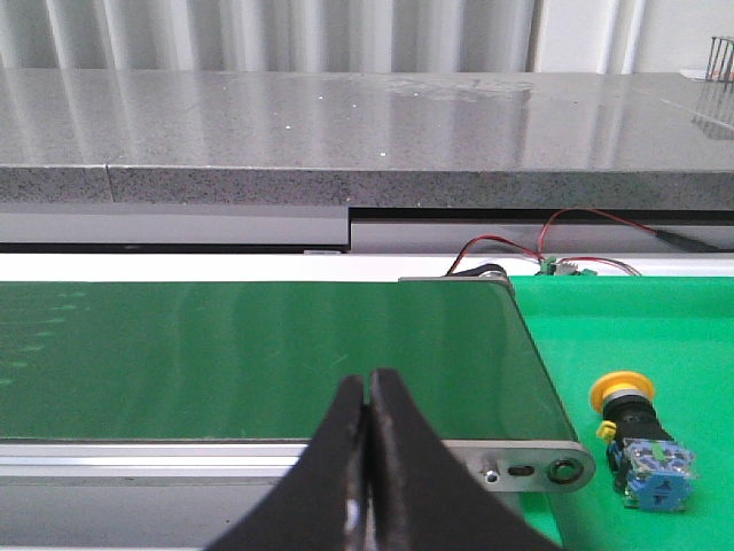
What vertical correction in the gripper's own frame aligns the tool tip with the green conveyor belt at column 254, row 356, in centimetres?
Move the gripper 8.9 cm down.
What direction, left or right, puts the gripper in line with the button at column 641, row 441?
Confirmed: right.
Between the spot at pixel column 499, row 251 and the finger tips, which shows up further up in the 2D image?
The spot at pixel column 499, row 251 is further up in the 2D image.
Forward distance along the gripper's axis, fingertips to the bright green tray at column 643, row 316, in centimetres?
Still 32.8 cm.
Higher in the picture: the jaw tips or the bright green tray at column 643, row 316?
The bright green tray at column 643, row 316 is higher in the picture.
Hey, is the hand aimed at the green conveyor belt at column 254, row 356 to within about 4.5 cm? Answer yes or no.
no
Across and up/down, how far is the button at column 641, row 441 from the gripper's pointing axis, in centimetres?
Aligning the claw with the button at column 641, row 441 in gripper coordinates takes 14.6 cm right and 12.8 cm down.
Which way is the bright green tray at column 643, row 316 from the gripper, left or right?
Looks like right.
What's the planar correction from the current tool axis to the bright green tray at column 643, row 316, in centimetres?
It's 22.6 cm right and 13.5 cm down in the gripper's frame.
